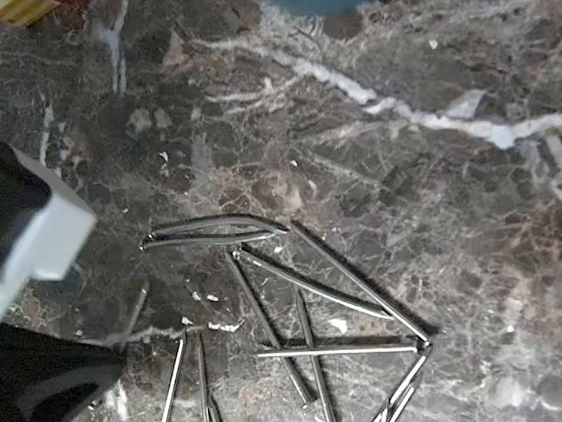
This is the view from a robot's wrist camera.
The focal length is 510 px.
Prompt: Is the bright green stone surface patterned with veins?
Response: The stone surface does have veins, but it is dark grey-brown, not bright green.

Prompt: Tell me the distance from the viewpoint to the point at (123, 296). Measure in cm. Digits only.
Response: 26.4

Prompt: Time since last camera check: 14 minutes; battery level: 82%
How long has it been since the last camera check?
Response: It has been 14 minutes since the last camera check.

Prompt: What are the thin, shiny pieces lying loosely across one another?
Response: Metal nails or pins

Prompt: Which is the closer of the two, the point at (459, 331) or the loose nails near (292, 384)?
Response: point at (459, 331)

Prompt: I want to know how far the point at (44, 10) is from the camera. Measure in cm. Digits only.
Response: 29.2

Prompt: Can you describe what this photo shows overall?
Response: Thin metal nails or pins lie scattered on a dark grey-brown marble surface with pale veins. Black and white parts, probably of a gripper, stick in from the left. Small bits of a blue thing and a yellow and red thing show at the top edge.

